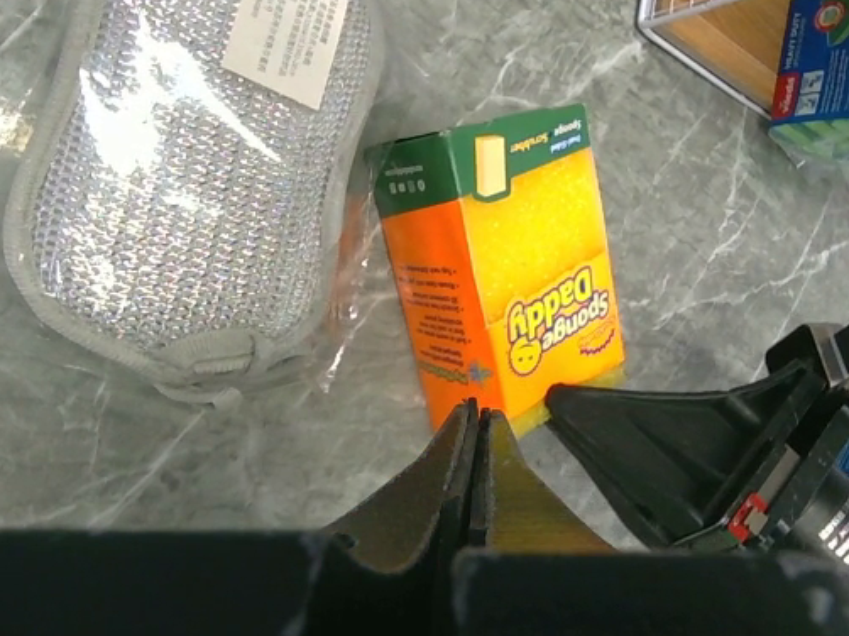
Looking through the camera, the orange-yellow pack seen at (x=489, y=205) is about 24.7 cm away.
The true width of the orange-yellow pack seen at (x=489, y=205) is 9.3 cm.
